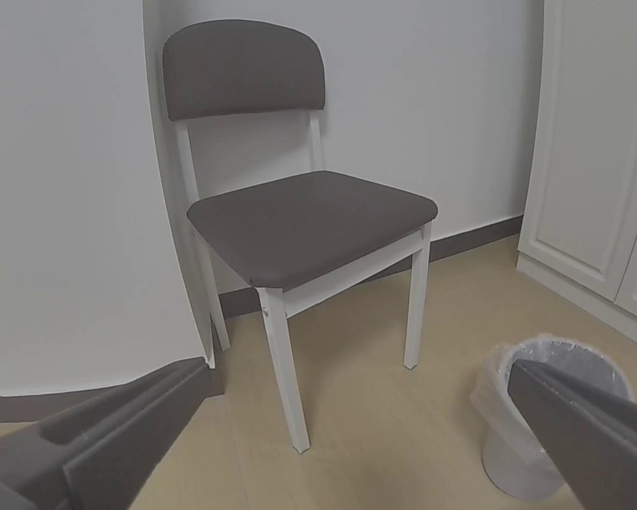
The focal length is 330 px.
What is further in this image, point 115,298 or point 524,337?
point 524,337

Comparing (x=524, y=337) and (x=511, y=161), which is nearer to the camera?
(x=524, y=337)

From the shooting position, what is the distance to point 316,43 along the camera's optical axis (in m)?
0.738

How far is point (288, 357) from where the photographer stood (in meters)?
0.506

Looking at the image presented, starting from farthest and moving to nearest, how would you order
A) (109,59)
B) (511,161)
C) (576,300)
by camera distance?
(511,161) > (576,300) > (109,59)

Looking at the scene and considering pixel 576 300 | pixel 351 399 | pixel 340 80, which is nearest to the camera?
pixel 351 399

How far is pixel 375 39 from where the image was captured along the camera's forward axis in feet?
2.555

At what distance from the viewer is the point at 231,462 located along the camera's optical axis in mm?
617

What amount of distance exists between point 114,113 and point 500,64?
117.7cm

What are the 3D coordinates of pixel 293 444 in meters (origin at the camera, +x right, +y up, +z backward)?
(-0.056, -0.379, -0.626)

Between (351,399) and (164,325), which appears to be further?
(351,399)

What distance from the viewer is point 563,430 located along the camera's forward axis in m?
0.063

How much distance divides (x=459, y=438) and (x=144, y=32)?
0.934m

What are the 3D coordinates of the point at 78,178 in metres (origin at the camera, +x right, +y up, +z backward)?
(-0.402, 0.112, -0.476)

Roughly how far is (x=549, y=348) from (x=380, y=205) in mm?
412

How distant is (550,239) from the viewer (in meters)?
0.933

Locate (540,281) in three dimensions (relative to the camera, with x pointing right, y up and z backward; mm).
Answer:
(783, -116, -1026)

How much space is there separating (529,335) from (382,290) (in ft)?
1.580

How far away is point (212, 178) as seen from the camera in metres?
0.804

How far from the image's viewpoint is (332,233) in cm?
50.0

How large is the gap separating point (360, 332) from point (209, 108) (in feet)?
2.273

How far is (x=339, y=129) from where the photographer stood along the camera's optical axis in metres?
0.874

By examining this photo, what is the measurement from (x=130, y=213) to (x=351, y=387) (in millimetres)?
600
